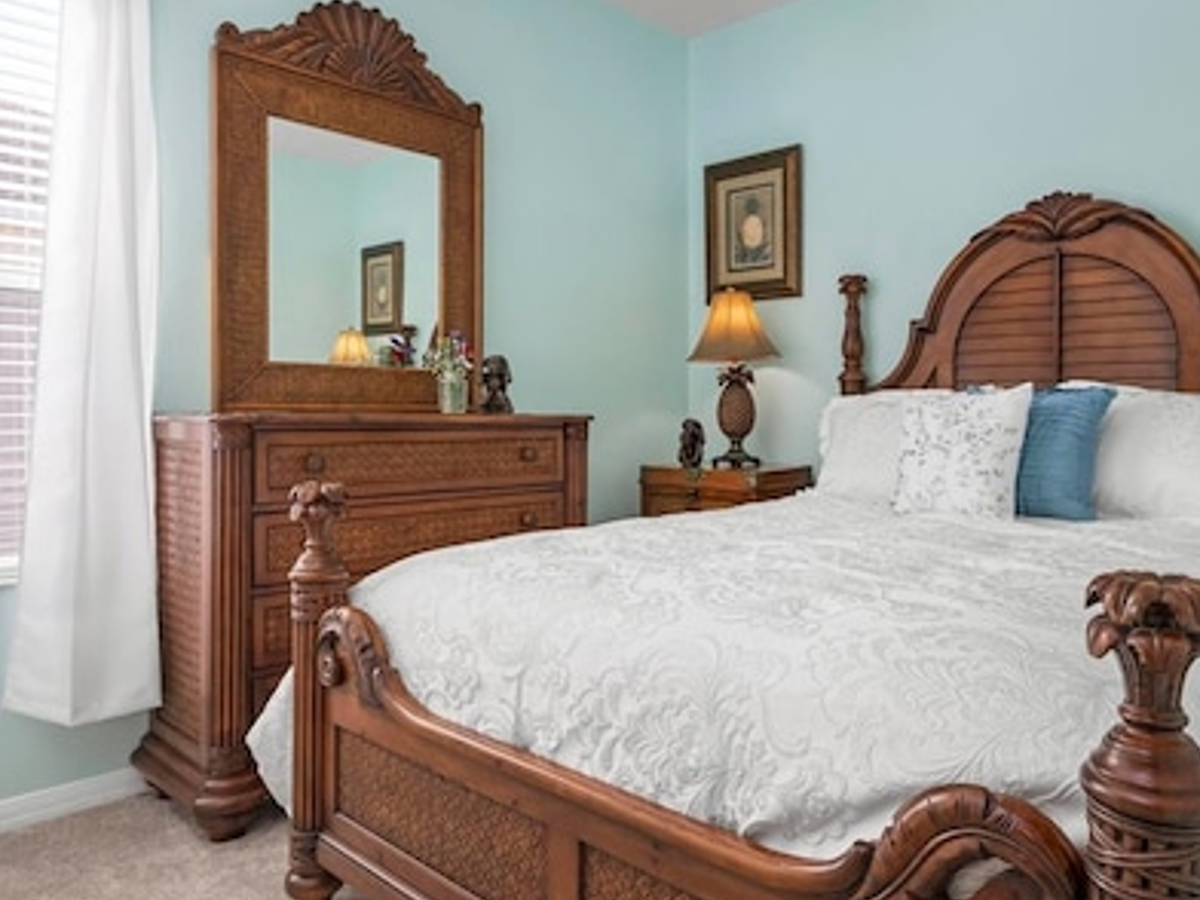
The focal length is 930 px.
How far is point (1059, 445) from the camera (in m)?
2.500
